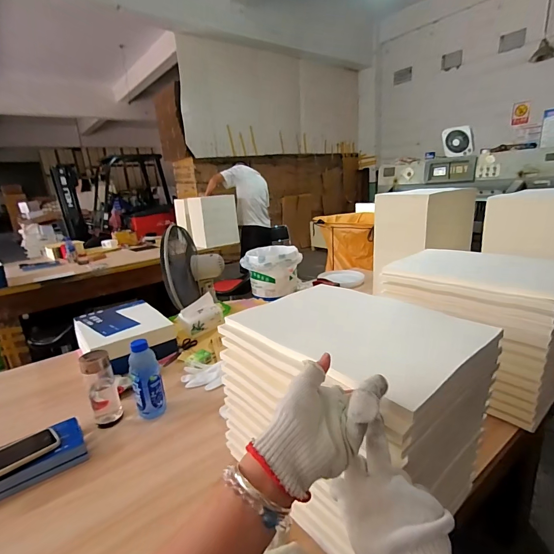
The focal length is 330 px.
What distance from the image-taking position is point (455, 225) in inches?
55.04

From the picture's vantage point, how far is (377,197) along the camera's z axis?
4.815 feet

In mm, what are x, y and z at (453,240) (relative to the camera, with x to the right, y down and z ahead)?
(742, -154, 1401)

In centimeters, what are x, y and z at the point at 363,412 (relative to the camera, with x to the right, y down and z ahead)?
(7.4, 11.7, 28.5)

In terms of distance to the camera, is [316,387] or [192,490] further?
[192,490]

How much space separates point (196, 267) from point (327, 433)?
133.3 centimetres

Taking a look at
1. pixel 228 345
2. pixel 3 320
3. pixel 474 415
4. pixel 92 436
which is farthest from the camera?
pixel 3 320

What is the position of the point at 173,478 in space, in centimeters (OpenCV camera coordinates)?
(-20.1, 39.0, 64.1)

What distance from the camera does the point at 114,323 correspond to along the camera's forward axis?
3.767ft

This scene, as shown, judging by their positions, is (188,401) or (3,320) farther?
(3,320)

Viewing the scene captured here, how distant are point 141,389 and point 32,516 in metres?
0.28

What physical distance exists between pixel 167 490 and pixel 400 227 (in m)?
1.22

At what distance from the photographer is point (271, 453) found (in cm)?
27.9

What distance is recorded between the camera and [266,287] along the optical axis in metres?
1.48

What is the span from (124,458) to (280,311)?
47.7 cm

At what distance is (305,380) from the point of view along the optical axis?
312 mm

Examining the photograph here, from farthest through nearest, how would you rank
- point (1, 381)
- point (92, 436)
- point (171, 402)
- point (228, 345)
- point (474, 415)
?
point (1, 381), point (171, 402), point (92, 436), point (228, 345), point (474, 415)

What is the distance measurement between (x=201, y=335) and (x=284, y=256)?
49.6cm

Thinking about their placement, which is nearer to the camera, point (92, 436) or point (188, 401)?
point (92, 436)

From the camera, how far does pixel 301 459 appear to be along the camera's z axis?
27.8 centimetres

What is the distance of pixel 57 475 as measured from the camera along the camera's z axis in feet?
2.20

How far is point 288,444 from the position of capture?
281 millimetres

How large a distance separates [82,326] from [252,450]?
3.436 feet
